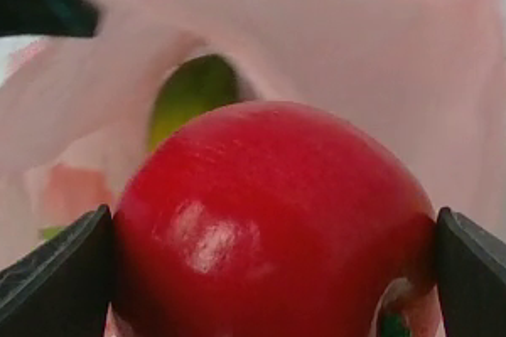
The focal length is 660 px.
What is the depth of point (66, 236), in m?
0.129
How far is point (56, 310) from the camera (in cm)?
10.8
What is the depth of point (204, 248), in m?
0.128
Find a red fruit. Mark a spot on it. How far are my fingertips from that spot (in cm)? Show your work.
Where the fingertips would meet: pixel (275, 231), depth: about 14.9 cm
Red fruit: pixel (277, 314), depth: about 12.4 cm
Ahead = object depth - fingertip depth = 12.4 - 14.9 = -2.5 cm
Right of the fingertips: about 0.1 cm
Down from the fingertips: about 1.2 cm
Distance = sqrt(ahead^2 + right^2 + down^2) = sqrt((-2.5)^2 + 0.1^2 + 1.2^2) = 2.8 cm
